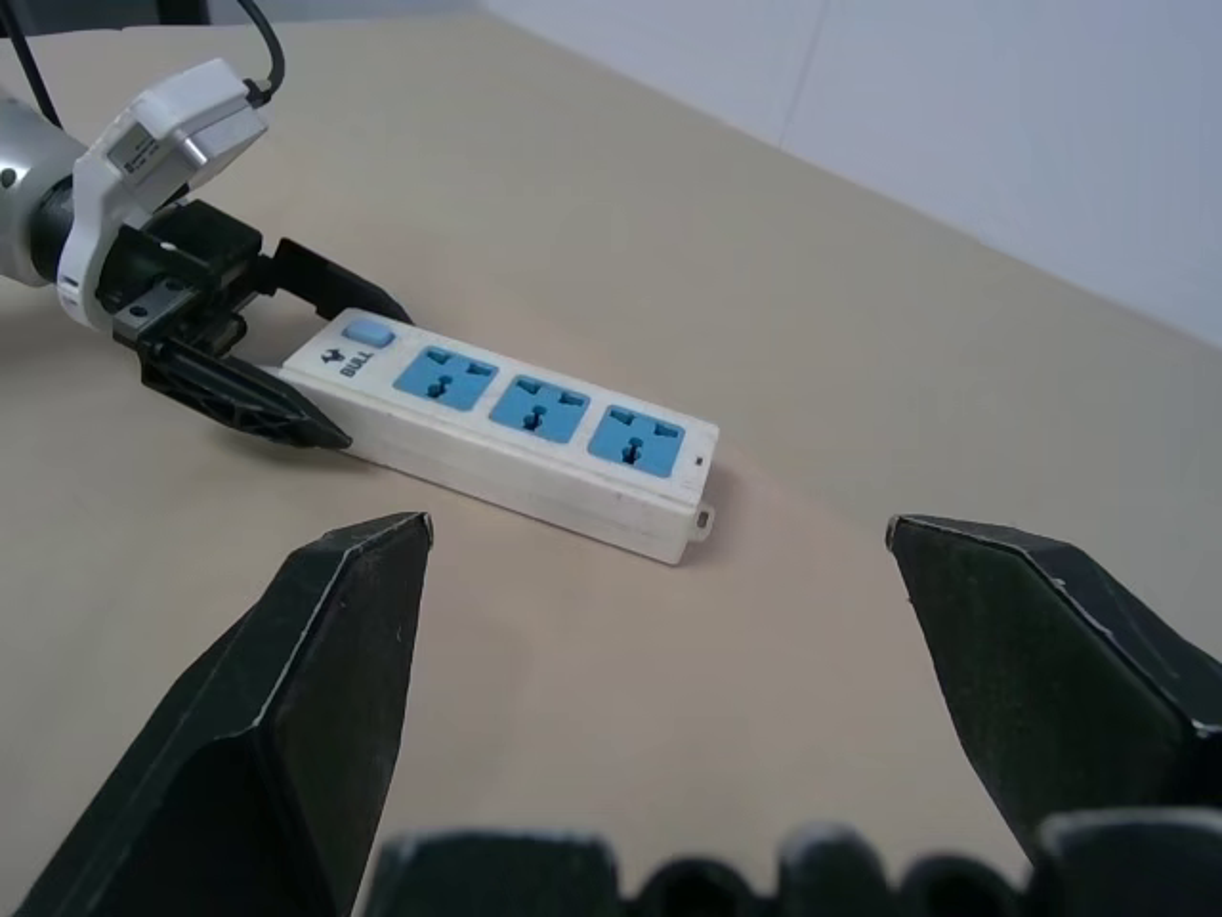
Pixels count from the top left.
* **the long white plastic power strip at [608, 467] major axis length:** 17.4 cm
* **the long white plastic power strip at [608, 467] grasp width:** 6.2 cm
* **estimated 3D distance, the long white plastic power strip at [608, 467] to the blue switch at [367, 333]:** 11.9 cm
